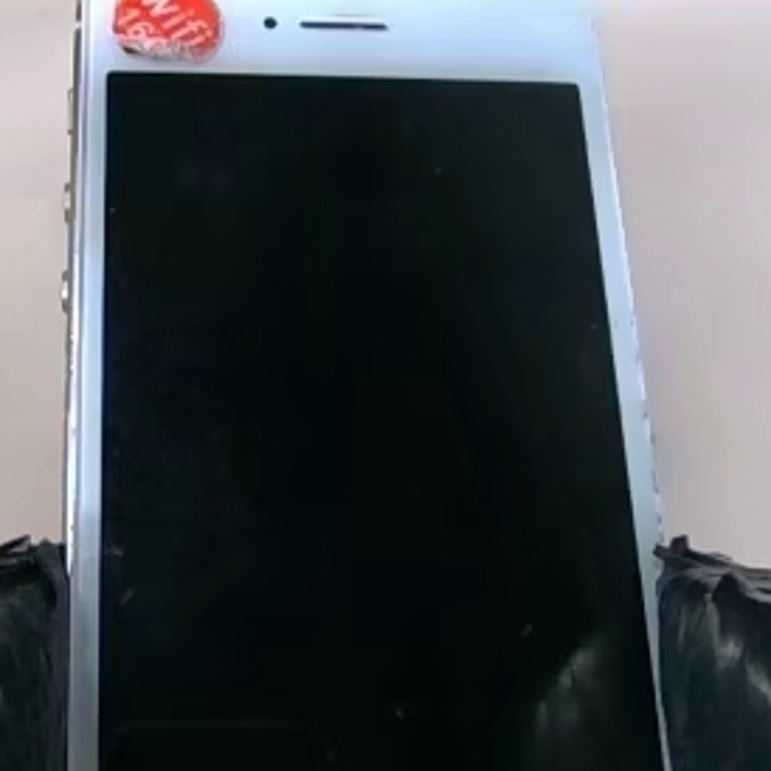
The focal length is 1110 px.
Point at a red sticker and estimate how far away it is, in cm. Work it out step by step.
Location: (170, 12)
Edges: (113, 21), (220, 21)
Span in pixels = 220 - 113 = 107 px
Physical span ~ 1.1 cm
Depth = focal length * physical span / span in pixels = 1110 * 1.1 / 107 = 11.4 cm
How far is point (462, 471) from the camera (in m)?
0.105
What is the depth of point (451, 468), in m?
0.105
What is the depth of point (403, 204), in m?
0.114
